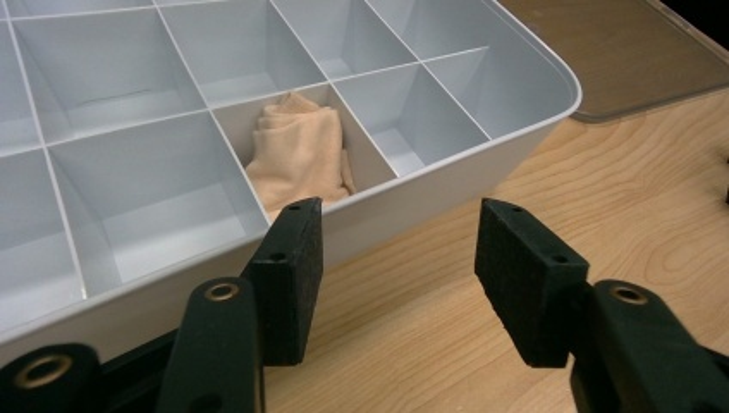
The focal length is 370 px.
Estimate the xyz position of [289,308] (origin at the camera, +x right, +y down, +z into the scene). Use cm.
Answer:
(-1.4, 2.0, 7.3)

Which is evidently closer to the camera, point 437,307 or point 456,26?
point 437,307

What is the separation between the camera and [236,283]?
0.228 ft

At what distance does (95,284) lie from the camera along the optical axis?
127mm

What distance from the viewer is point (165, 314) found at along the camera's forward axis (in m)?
0.11

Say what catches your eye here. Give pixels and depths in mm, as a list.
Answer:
- folded peach cloth (296, 155): 172 mm

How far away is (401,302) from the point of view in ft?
0.64

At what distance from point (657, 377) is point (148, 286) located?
11.2 centimetres

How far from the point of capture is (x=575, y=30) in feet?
1.32

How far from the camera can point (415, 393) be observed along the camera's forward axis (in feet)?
0.57

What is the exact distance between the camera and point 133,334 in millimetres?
106

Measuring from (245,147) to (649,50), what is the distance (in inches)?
18.34

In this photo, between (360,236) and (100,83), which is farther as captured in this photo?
(100,83)

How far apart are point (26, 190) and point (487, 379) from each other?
0.721ft

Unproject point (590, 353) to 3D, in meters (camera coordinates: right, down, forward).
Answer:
(0.041, 0.027, 0.066)

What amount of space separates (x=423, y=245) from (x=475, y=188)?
45mm

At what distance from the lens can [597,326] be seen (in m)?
0.06

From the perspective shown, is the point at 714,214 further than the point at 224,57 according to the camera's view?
Yes
